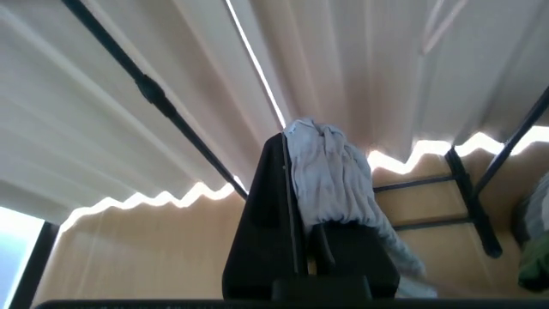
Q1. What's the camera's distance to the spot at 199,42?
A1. 69.7 centimeters

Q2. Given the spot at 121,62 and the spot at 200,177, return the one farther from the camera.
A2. the spot at 200,177

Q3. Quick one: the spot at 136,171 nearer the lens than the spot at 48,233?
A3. yes

